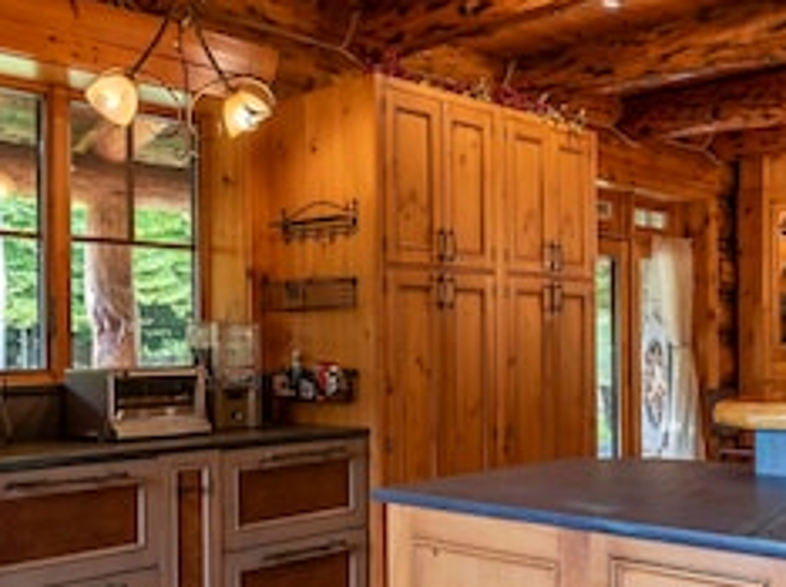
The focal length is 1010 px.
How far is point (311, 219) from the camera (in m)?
4.133
